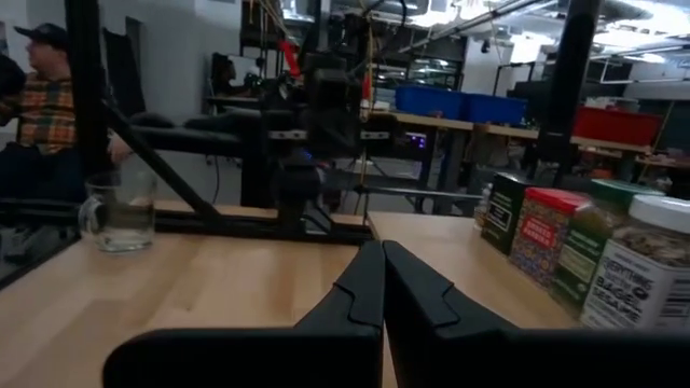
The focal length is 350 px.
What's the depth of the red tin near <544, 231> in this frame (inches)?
The red tin near <544, 231> lies at roughly 12.5 inches from the camera.
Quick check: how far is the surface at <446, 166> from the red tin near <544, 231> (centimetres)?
Between the surface at <446, 166> and the red tin near <544, 231>, the distance is 239.6 centimetres.
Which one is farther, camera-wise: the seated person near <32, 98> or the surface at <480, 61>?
Between the seated person near <32, 98> and the surface at <480, 61>, the more distant from the lens is the surface at <480, 61>.
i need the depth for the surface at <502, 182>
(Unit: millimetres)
The camera is separated from the surface at <502, 182> by 382 millimetres.
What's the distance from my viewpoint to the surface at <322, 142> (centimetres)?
Looking through the camera, the surface at <322, 142> is about 45.8 centimetres away.
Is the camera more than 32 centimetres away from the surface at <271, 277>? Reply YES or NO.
YES
